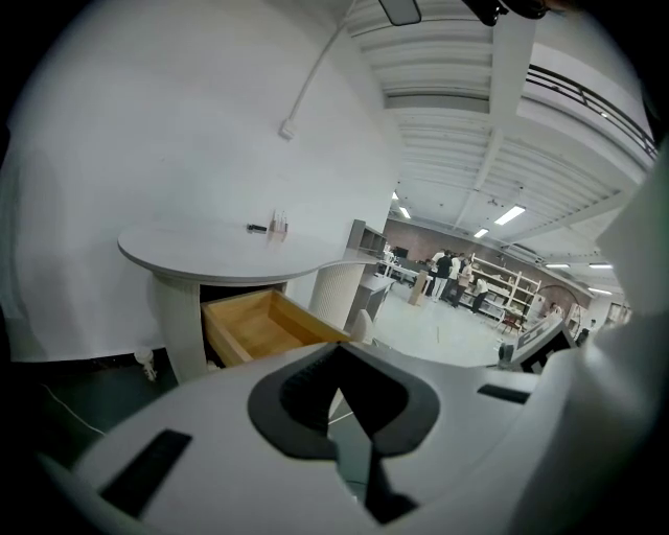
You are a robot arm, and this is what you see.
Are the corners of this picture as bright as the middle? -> No, the corners are dark.
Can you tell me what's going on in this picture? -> A wide-angle view past a gripper shows a white table with an open, empty wooden drawer beneath it, in a large white room where several people stand near shelves in the background.
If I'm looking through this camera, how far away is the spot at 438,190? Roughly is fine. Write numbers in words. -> Ten feet.
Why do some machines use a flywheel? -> A flywheel stores rotational energy and helps keep the machine turning at a steady speed.
